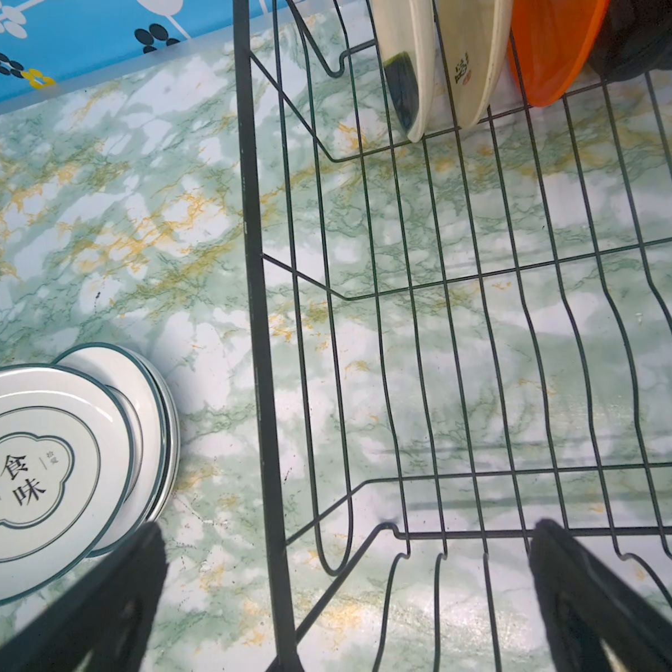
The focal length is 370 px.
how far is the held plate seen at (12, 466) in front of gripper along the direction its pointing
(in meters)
0.195 meters.
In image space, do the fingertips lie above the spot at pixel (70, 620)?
Yep.
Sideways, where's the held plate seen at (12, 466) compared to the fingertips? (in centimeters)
30.7 centimeters to the left.
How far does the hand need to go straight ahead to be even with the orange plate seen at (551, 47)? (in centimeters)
23.5 centimeters.
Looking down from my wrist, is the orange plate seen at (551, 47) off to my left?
Nope.
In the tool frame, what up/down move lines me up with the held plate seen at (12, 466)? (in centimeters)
17.5 centimeters down.
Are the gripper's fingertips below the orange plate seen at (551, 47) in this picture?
Yep.
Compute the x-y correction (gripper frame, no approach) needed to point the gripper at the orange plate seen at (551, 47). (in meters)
0.137 meters to the right, then 0.133 meters up.
